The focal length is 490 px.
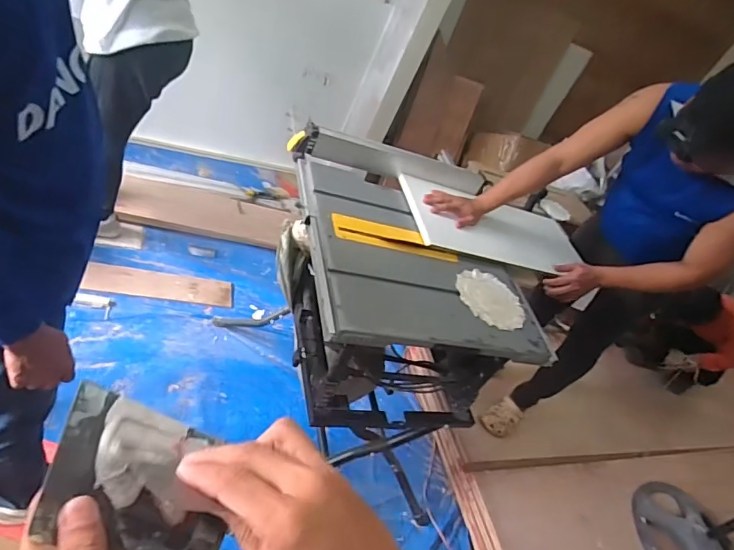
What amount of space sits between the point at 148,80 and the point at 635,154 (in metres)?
1.46

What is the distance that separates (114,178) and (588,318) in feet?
5.86

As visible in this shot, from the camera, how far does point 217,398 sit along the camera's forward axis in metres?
1.73

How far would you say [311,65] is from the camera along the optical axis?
260.5 cm

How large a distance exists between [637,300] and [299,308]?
47.10 inches

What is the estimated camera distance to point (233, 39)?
2.46 metres

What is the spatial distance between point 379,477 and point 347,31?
211.5 cm

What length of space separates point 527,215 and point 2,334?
1575mm

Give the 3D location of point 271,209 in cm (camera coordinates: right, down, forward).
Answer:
(-50.1, -34.2, 254.7)

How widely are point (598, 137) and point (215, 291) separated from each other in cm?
150.8

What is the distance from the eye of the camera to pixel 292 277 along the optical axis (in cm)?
138.3

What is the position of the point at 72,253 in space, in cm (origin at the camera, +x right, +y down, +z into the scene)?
(-48.4, -3.5, 80.3)

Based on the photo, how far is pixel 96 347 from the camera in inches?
65.72

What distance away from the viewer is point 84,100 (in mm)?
723

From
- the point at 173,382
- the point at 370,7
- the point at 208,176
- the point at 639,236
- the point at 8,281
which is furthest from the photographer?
the point at 208,176

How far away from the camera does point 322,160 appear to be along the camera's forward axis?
1.41 m

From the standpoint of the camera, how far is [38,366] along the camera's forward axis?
0.80 m

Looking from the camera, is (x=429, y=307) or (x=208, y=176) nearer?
(x=429, y=307)

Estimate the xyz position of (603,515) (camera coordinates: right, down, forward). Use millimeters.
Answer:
(927, 944, 1914)

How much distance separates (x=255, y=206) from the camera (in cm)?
250.8

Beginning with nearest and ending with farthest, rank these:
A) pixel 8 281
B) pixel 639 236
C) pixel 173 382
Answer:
pixel 8 281, pixel 639 236, pixel 173 382

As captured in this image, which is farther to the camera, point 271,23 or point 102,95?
point 271,23
